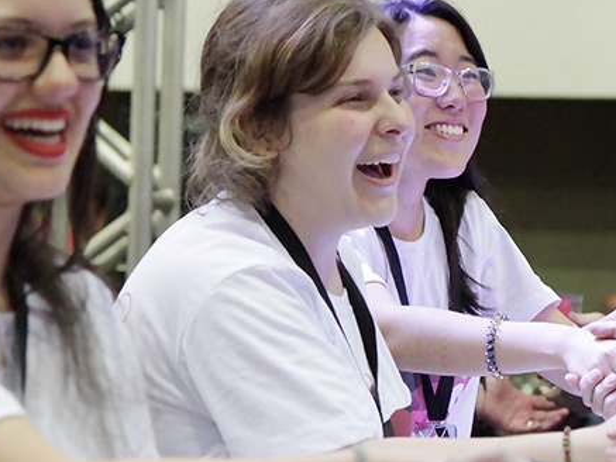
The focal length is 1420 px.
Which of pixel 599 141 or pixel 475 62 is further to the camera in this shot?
pixel 599 141

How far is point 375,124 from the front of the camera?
7.45 feet

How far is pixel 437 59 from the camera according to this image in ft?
10.3

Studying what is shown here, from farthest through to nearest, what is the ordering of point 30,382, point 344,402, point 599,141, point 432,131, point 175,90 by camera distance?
point 599,141
point 175,90
point 432,131
point 344,402
point 30,382

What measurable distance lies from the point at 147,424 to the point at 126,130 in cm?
663

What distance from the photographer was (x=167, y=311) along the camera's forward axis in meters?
1.94

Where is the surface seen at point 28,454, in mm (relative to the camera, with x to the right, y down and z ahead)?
(-256, 206, 1323)

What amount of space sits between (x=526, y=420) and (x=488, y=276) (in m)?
1.17

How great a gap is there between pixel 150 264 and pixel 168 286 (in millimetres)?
69

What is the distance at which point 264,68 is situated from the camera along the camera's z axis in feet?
7.22

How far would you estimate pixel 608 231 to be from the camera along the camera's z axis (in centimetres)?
838

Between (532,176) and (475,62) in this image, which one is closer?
(475,62)

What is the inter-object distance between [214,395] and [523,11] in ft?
18.2

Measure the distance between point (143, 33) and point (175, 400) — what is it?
2381 millimetres

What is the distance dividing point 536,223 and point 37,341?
717cm

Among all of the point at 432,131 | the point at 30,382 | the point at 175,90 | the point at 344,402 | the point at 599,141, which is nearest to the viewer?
the point at 30,382

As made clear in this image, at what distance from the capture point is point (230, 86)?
225 cm

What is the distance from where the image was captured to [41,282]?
62.1 inches

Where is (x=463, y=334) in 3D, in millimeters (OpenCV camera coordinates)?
(304, 203, 2770)

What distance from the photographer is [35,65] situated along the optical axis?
1.52 metres

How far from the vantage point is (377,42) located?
2.27 m

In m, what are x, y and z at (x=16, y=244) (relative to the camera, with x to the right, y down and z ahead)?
(-0.32, 0.02, 1.61)

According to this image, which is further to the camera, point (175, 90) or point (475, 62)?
point (175, 90)
